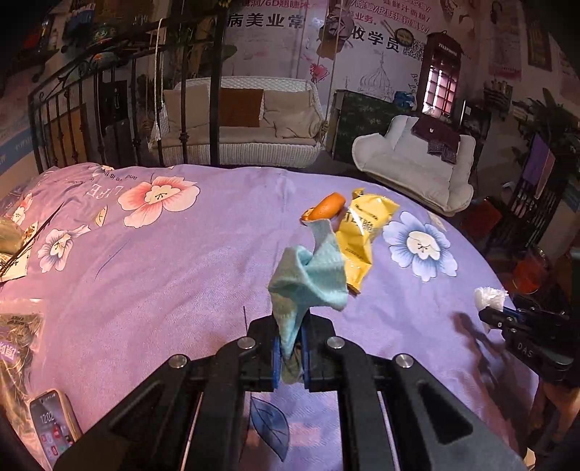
Q1. Tell me the distance between the camera and the spot at (213, 124).
A1. Roughly 658 mm.

Q2. The spot at (280, 341) and the spot at (216, 187): which is further from the camera?
A2. It would be the spot at (216, 187).

Q3. How far away from the viewer does the spot at (222, 238) sit?
A3. That's 272 mm.

